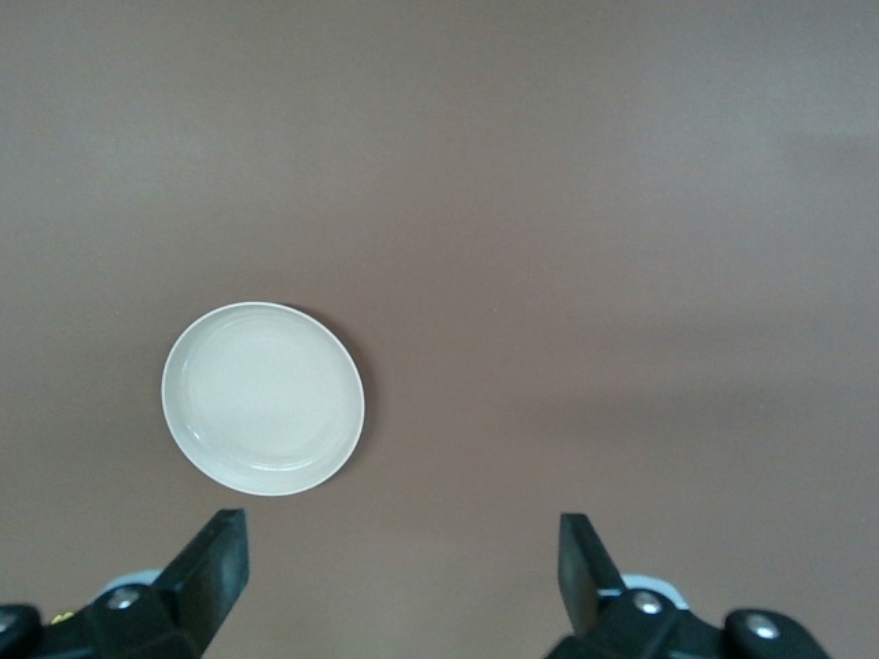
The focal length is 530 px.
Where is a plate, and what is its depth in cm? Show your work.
Position in the image: (264, 404)
Edges: (162, 398), (363, 398)
Span in the image = 363 - 162 = 201 px
Real span ≈ 19.6 cm
Distance from the camera = focal length × real span / span in the image = 530 × 19.6 / 201 = 51.7 cm
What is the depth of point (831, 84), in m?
0.467
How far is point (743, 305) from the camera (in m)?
0.509
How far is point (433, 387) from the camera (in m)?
0.533
